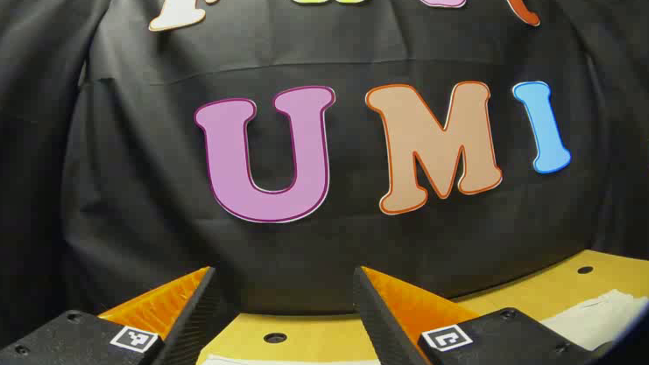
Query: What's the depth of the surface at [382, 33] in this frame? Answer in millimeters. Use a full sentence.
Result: From the lens, the surface at [382, 33] is about 580 millimeters away.
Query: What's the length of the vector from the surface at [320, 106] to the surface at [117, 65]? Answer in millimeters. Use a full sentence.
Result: distance from the surface at [320, 106] to the surface at [117, 65] is roughly 546 millimeters
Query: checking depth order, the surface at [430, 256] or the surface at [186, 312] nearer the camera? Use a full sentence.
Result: Between the surface at [186, 312] and the surface at [430, 256], the nearer to the camera turns out to be the surface at [186, 312].
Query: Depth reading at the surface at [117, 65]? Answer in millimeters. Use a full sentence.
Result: From where the picture was taken, the surface at [117, 65] is about 514 millimeters away.
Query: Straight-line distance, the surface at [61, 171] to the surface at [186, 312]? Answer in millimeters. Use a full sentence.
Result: Between the surface at [61, 171] and the surface at [186, 312], the distance is 754 millimeters.
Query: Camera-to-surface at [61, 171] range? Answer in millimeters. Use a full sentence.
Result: Looking through the camera, the surface at [61, 171] is about 497 millimeters away.
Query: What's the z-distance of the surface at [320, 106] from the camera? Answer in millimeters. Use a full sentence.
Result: From where the picture was taken, the surface at [320, 106] is about 578 millimeters away.
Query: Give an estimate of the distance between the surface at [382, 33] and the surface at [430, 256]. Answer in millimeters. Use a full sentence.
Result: The vector from the surface at [382, 33] to the surface at [430, 256] has a length of 629 millimeters.
